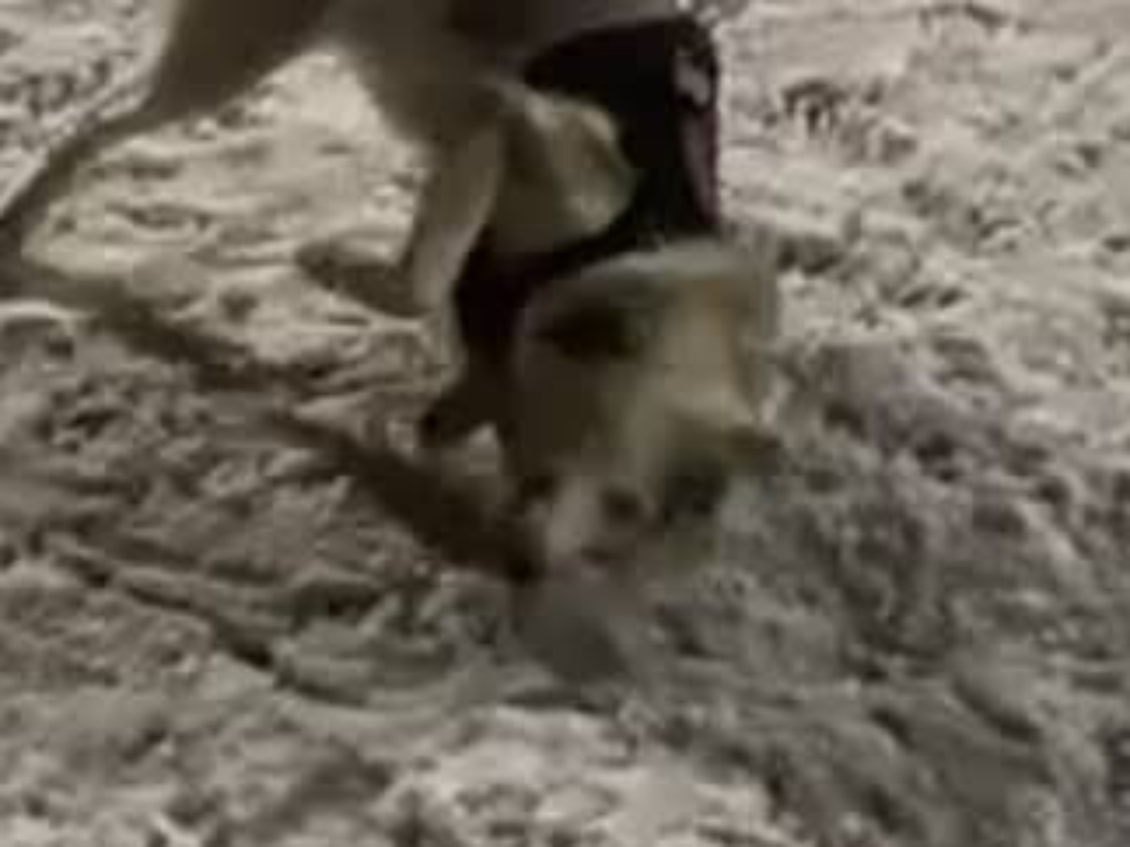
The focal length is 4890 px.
Which has the lower depth value, the surface at 197,159 or the surface at 946,789?
Answer:
The surface at 946,789.
What's the depth of the black harness in this frame?
Answer:
3.36 metres.
If I'm looking through this camera, how far away is the surface at 655,533?
Answer:
3.45 metres.
Where along the depth axis is the surface at 502,789, counting from the camera?
Answer:
3.25 metres.
Say how far the black harness at 652,141 is from the surface at 502,789.
Answer:
0.46 metres.
